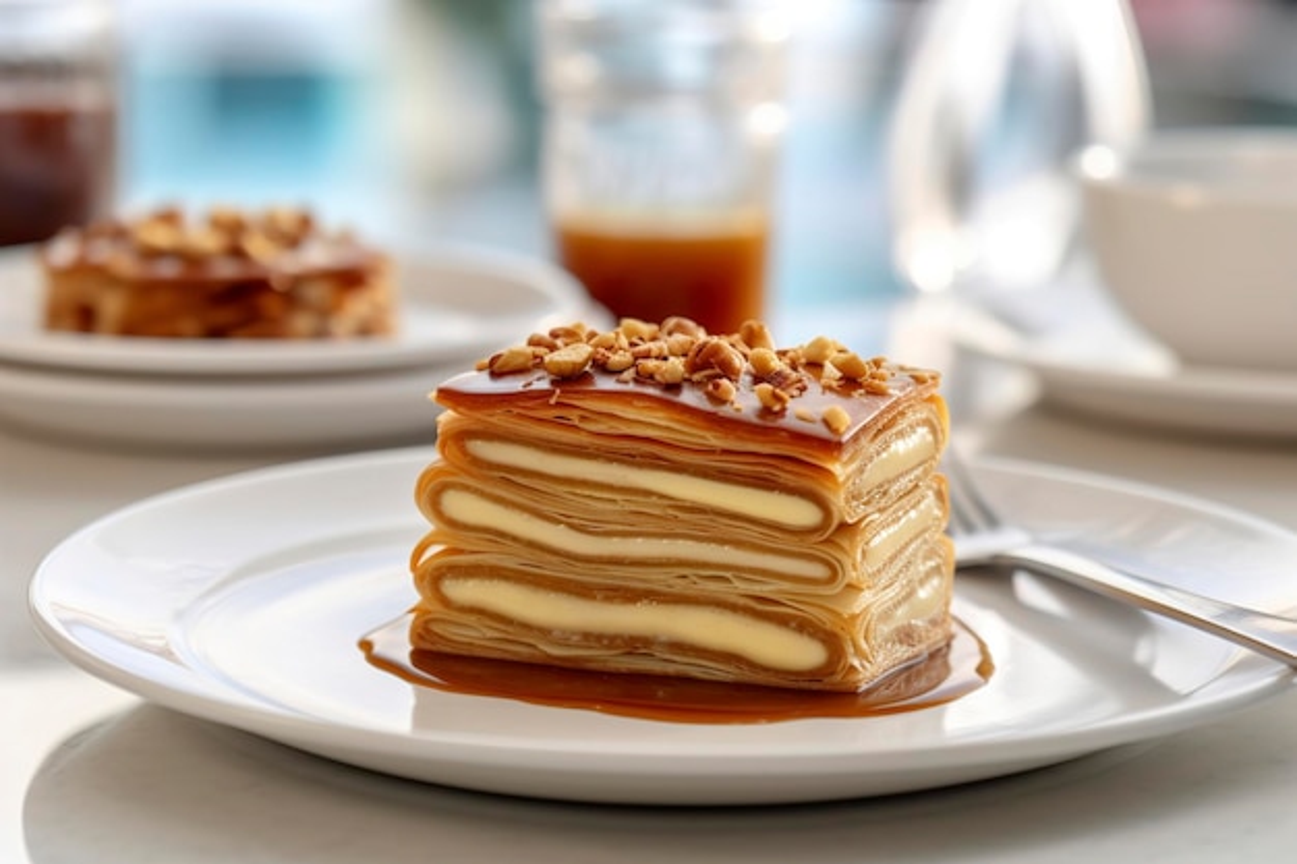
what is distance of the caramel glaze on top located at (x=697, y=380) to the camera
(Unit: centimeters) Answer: 53.3
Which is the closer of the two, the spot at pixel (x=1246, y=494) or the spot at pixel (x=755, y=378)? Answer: spot at pixel (x=755, y=378)
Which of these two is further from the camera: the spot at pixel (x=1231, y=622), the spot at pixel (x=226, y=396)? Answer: spot at pixel (x=226, y=396)
